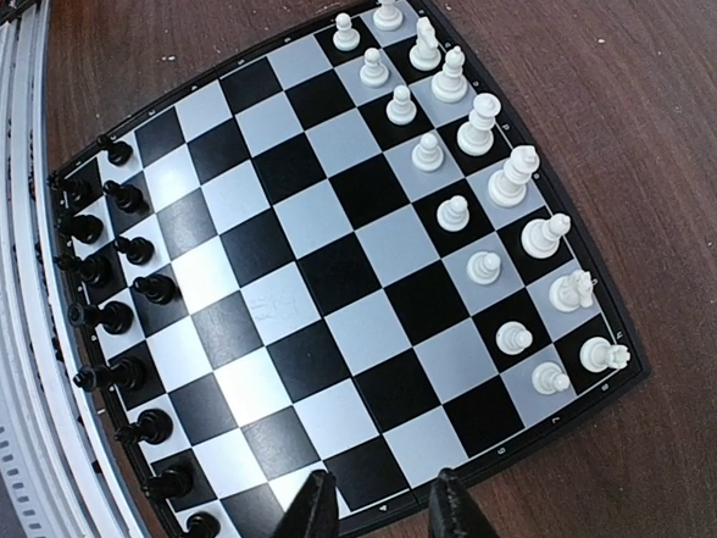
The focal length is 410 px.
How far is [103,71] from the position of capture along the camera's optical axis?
0.259m

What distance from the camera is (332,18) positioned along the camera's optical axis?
0.227 meters

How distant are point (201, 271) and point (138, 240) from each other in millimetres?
43

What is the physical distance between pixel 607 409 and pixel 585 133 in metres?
0.165

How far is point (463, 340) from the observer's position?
0.628ft

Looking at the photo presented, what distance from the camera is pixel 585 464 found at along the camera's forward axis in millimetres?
190

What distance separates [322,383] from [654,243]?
0.682 ft

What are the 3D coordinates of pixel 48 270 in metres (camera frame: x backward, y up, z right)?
(-0.236, -0.001, -0.219)

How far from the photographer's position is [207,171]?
216 millimetres

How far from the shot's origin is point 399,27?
222 millimetres

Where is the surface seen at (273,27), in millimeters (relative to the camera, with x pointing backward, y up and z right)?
(-249, 166, -60)

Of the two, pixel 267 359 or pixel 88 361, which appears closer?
pixel 267 359

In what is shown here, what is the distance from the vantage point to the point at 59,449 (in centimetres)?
21.7

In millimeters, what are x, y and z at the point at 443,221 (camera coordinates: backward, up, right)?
(-195, 23, 41)

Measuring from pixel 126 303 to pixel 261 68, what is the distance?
0.158 m

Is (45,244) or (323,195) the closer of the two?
(323,195)

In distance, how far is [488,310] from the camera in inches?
7.57

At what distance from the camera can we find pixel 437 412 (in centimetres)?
18.7

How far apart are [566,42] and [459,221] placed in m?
0.168

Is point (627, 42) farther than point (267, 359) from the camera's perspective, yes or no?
Yes

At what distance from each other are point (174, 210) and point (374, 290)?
0.392 ft
